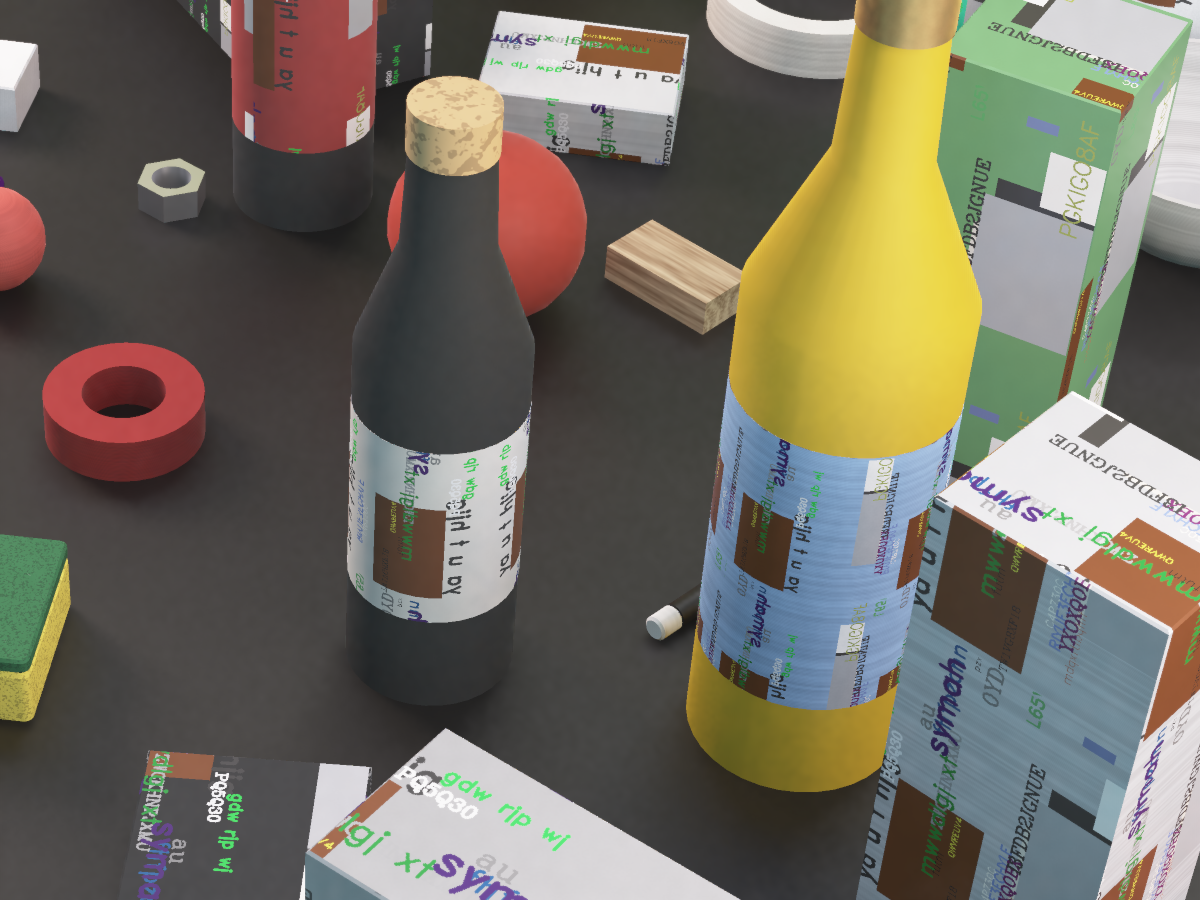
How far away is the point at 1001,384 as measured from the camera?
42.07 inches

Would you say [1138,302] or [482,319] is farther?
[1138,302]

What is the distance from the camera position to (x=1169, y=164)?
129.5cm

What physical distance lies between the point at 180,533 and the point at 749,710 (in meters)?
0.235

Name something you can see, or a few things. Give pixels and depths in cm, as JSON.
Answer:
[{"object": "bottle", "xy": [837, 428], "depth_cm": 88.5}, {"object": "box", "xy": [588, 85], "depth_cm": 127.2}]

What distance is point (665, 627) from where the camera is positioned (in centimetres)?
103.5

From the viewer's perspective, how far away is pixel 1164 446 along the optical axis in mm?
806

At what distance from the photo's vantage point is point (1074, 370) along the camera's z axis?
1.069m

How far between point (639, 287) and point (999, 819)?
1.386 feet

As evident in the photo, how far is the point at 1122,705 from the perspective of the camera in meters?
0.770

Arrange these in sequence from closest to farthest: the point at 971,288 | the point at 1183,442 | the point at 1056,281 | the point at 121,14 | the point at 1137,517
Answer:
the point at 1137,517, the point at 971,288, the point at 1056,281, the point at 1183,442, the point at 121,14

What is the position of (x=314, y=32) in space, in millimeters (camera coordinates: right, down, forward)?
(-115, -168, 1156)

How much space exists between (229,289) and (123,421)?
11.7 cm

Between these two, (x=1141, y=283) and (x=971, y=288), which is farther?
(x=1141, y=283)

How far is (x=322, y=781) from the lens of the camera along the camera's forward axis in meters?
0.937

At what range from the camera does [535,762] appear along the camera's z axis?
0.989 metres

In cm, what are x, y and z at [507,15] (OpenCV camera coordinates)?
(-4.2, -19.9, 131.2)

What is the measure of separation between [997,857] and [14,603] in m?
0.358
